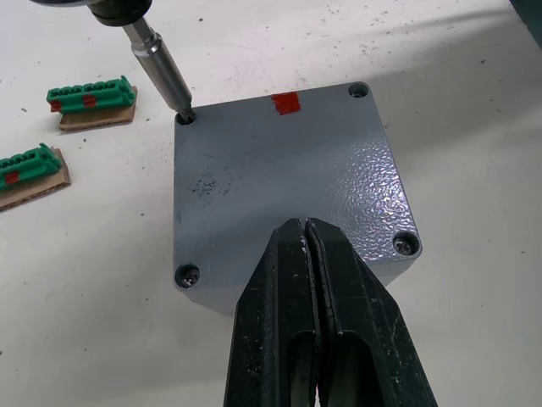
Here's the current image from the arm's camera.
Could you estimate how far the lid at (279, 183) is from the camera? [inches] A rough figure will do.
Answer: 4
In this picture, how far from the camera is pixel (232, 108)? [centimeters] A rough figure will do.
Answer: 13
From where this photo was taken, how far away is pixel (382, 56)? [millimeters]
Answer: 212
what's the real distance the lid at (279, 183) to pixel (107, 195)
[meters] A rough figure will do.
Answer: 0.12
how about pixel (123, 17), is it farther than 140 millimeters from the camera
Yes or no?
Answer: No
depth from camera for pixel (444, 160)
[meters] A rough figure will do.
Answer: 0.18
